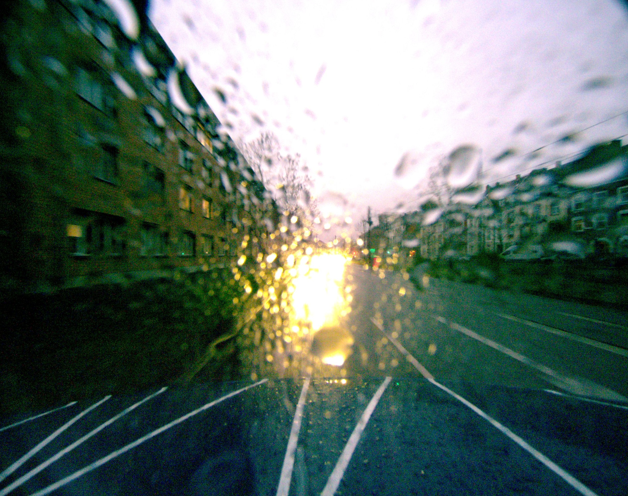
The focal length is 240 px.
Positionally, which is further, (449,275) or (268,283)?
(449,275)

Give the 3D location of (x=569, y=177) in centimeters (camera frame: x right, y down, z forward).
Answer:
(4222, -1149, 4097)

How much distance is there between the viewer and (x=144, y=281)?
1293 centimetres

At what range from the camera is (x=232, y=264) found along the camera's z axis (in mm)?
27927

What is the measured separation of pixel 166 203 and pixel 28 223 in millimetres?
8559

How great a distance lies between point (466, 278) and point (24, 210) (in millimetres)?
18442

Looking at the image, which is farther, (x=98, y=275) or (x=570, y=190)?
(x=570, y=190)

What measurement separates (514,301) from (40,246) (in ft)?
53.9

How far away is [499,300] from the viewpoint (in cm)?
826

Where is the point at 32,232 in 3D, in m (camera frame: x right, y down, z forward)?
(-9.63, -0.53, 7.99)

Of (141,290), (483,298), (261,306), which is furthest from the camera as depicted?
(141,290)

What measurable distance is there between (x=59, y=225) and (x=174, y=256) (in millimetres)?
7986

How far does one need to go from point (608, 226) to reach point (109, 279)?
55.1 m

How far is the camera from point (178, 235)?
17.4 metres

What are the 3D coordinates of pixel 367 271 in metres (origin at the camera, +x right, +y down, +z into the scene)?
(4.91, 2.24, 22.05)

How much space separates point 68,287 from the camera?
357 inches

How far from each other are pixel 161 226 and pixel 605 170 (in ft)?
179

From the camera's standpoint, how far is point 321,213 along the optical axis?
27.7 m

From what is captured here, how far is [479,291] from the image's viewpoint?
10079 mm

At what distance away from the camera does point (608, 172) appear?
34.3 meters

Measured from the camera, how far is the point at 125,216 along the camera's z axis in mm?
12101

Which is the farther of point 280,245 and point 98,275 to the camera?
point 280,245

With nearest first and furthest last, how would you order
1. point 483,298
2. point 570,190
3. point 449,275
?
1. point 483,298
2. point 449,275
3. point 570,190
